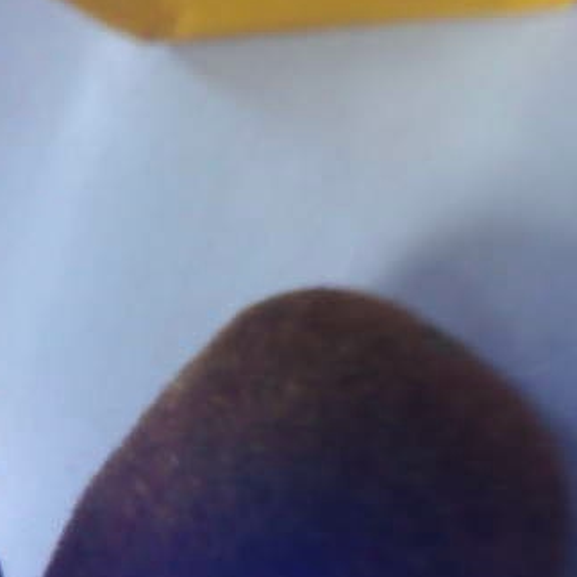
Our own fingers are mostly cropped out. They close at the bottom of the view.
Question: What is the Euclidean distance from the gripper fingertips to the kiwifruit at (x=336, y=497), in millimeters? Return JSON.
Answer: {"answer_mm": 12}

